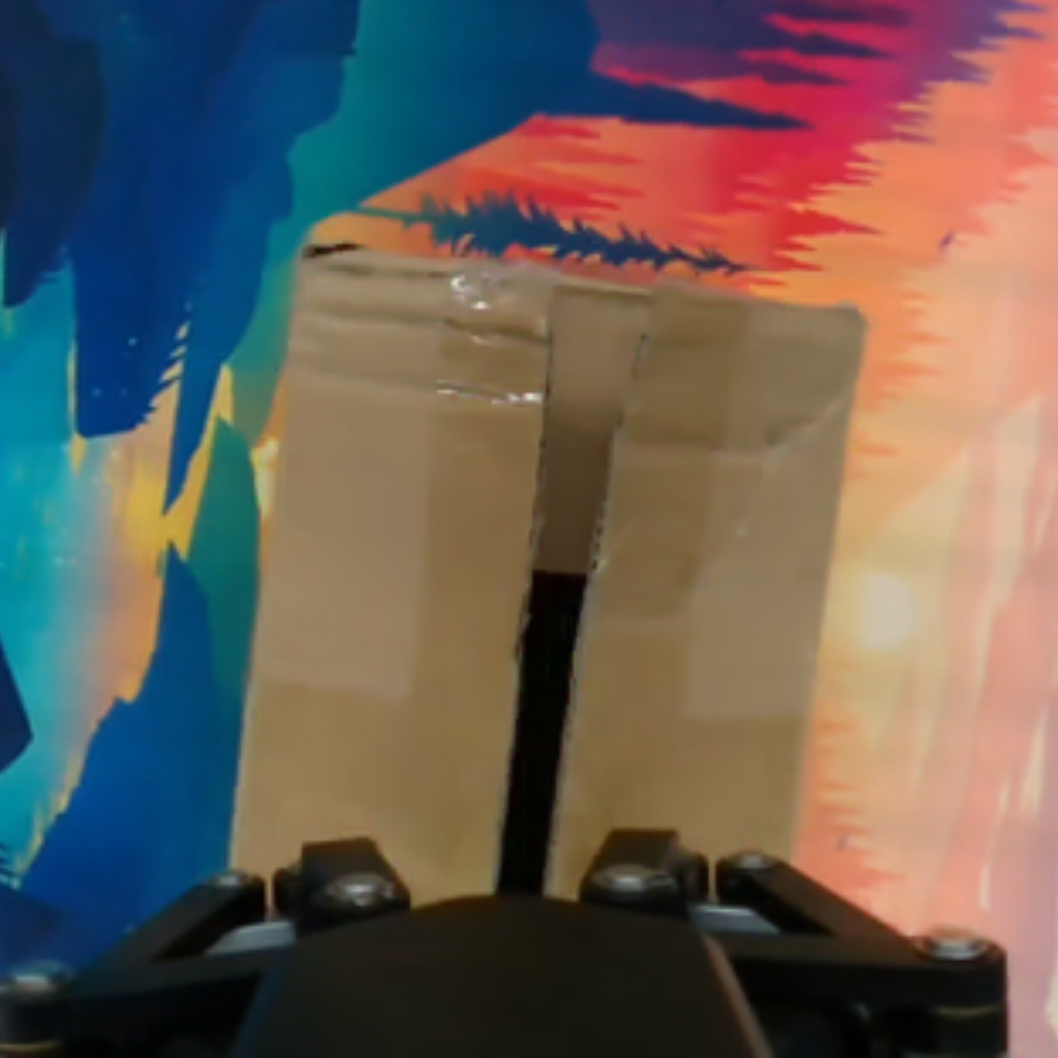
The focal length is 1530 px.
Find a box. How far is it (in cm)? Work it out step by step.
Pixel: (564, 432)
Edge pixels: (267, 556), (819, 625)
Span in pixels = √((819 - 267)² + (625 - 556)²) = 556 px
True span ≈ 10.5 cm
Distance from the camera = focal length × true span / span in pixels = 1530 × 10.5 / 556 = 28.9 cm
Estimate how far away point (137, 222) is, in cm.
43.0
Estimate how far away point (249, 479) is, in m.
0.436
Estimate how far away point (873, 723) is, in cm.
44.3
